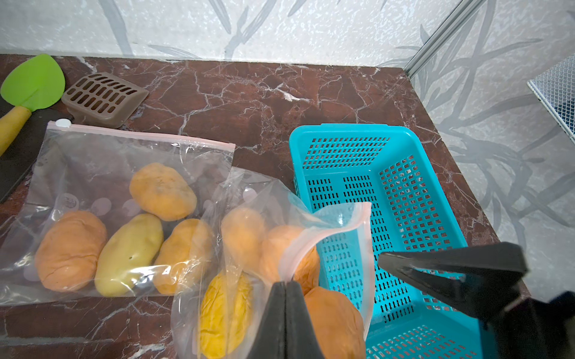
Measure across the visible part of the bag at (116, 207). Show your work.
Physical size ≈ 22.2 cm
Edge pixels: (107, 295), (124, 131)
Apparent size = √((124 - 107)² + (295 - 131)²) = 165 px
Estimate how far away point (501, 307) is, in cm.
13.7
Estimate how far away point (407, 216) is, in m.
0.390
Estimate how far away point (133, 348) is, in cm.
24.9
